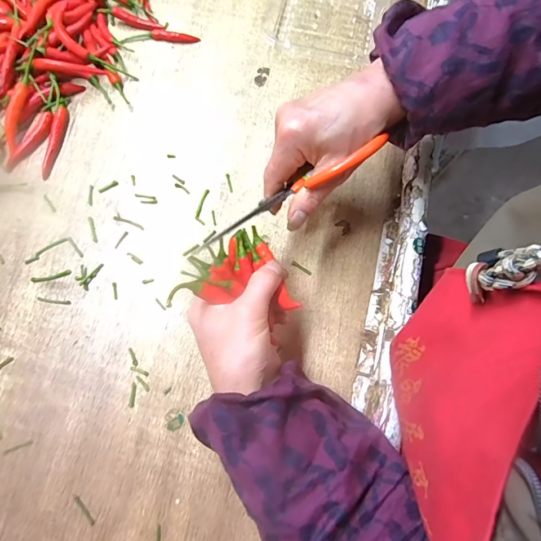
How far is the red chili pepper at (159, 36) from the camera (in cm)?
43.8
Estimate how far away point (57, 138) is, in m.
0.403
